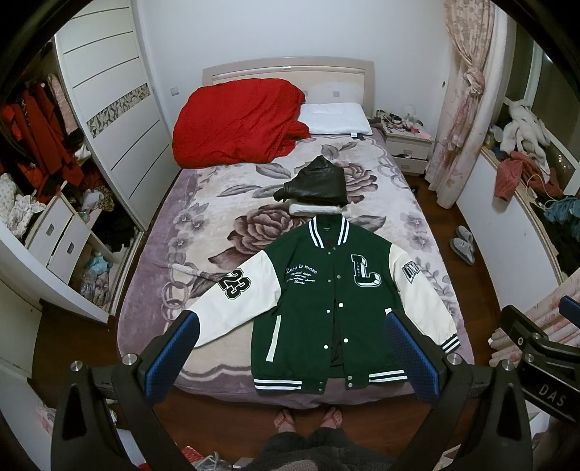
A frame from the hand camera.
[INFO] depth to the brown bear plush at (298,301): No brown bear plush in this image.
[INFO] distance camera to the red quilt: 1.10 meters.
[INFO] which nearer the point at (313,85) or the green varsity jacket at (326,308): The green varsity jacket at (326,308).
